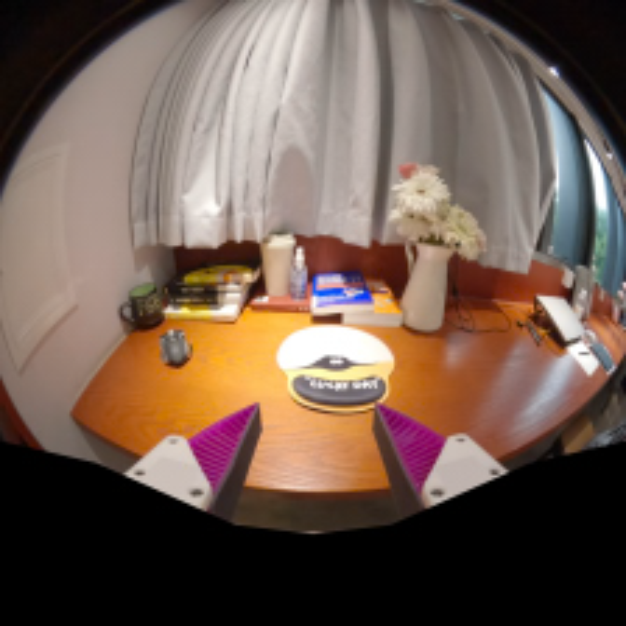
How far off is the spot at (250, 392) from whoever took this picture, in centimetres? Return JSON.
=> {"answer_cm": 34.2}
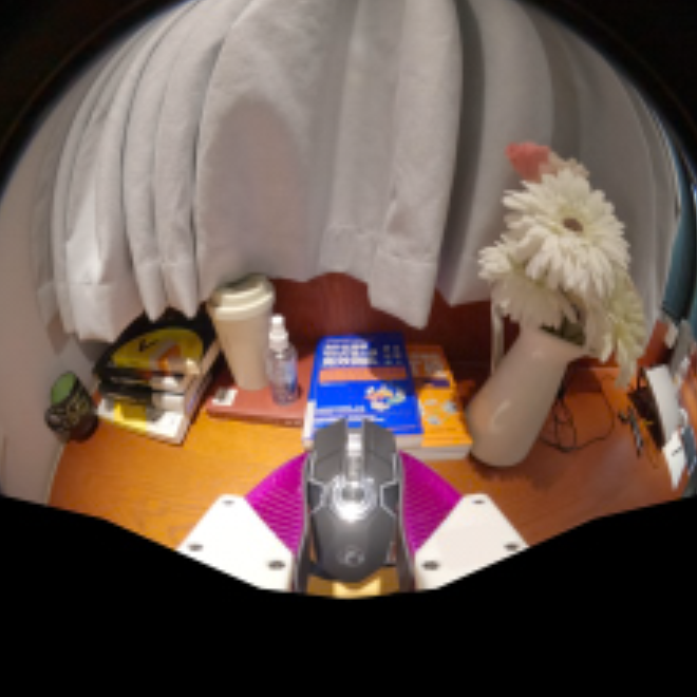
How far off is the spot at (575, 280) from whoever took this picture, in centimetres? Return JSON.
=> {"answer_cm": 13.7}
